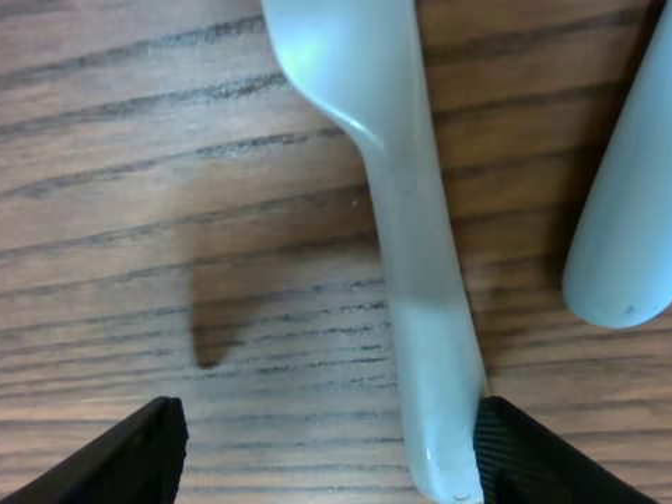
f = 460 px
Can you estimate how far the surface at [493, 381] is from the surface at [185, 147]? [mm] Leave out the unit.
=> 82
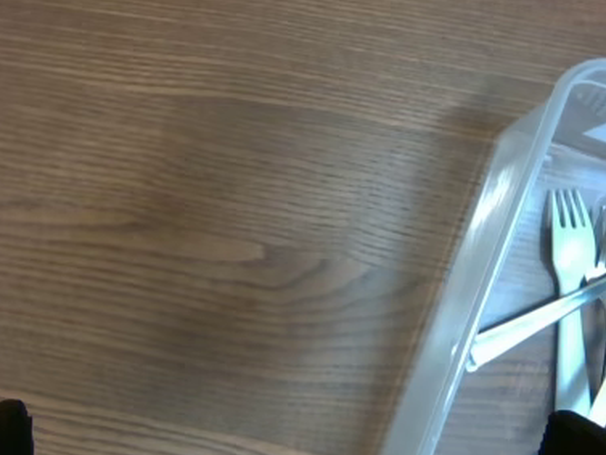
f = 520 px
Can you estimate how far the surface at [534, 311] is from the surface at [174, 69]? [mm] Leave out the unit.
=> 274
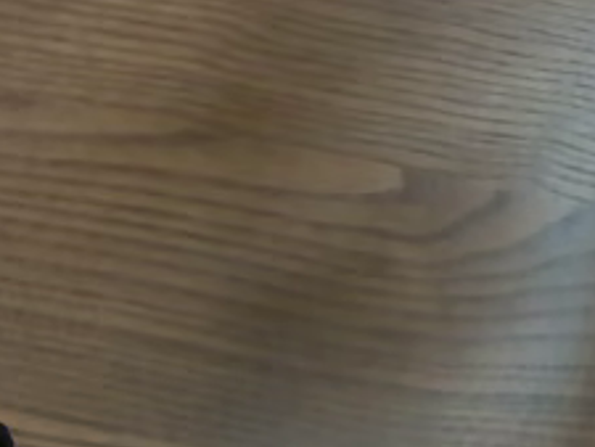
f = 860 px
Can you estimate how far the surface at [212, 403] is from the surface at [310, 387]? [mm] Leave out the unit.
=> 39
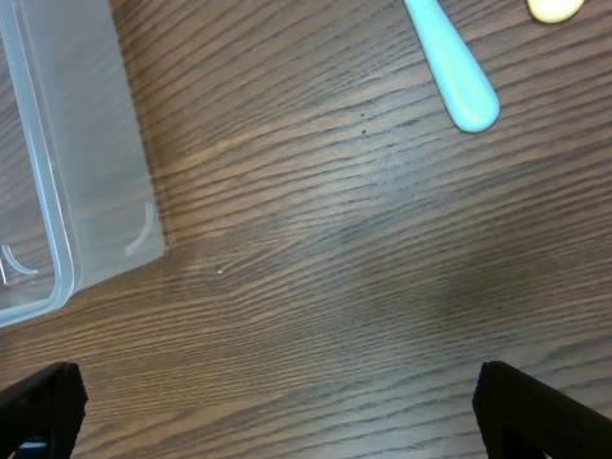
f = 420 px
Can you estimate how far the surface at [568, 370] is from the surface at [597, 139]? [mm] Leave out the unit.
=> 114
